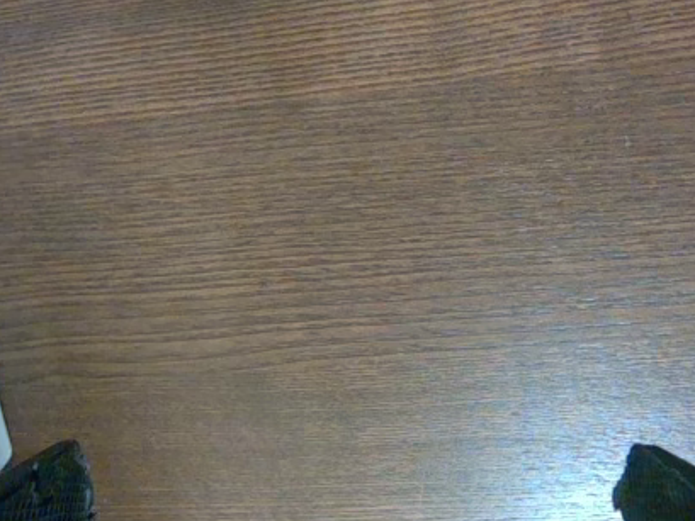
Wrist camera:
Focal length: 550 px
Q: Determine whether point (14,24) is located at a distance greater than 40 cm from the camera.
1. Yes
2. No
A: 2. No
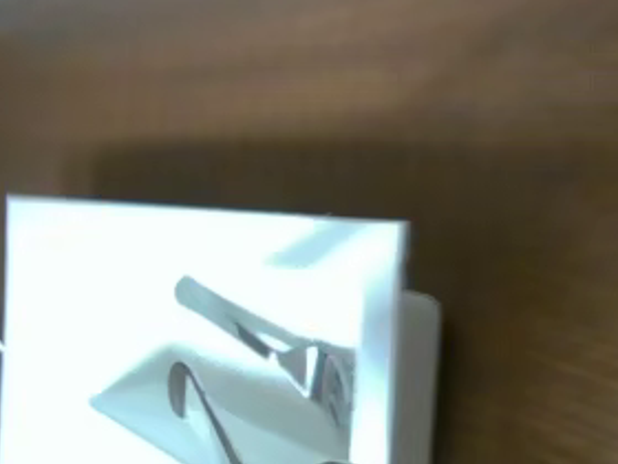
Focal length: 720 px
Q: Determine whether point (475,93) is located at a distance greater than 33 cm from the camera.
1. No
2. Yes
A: 1. No
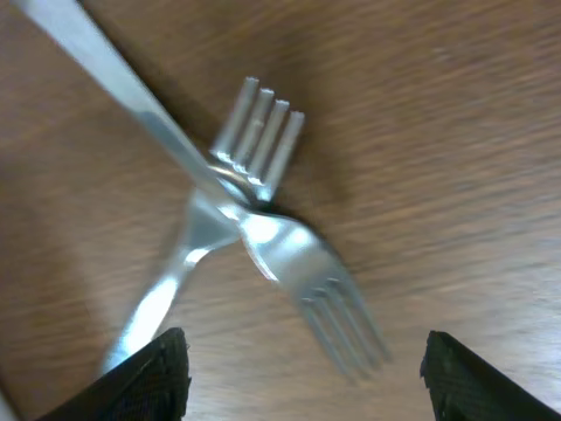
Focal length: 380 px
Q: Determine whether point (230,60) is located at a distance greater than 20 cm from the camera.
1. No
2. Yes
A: 1. No
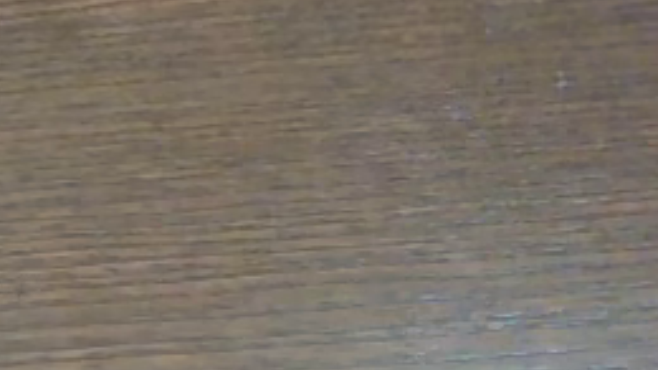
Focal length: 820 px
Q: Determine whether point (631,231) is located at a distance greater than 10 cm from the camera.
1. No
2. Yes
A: 2. Yes
